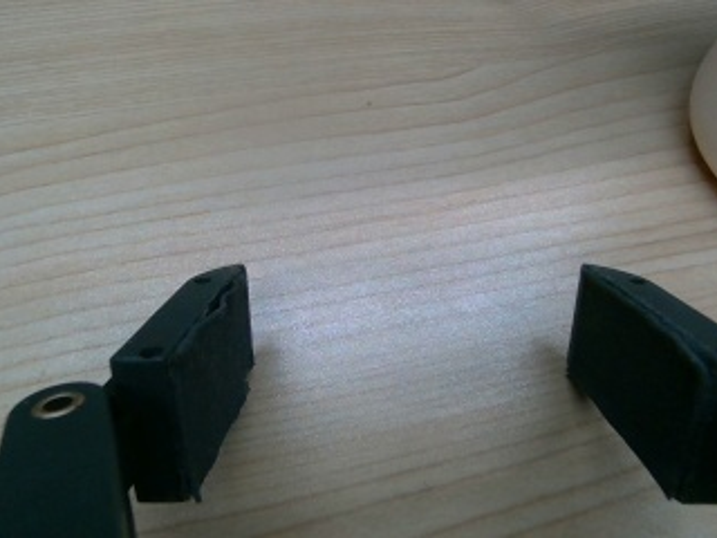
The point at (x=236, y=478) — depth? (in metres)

0.095

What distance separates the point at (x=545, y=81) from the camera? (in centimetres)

14.8

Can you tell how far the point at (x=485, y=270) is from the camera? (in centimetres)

11.7

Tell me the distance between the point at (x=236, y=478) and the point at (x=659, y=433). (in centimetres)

7.4

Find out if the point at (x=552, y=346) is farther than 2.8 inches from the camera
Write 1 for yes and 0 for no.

1

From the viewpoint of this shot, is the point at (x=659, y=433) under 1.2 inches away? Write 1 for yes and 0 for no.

0

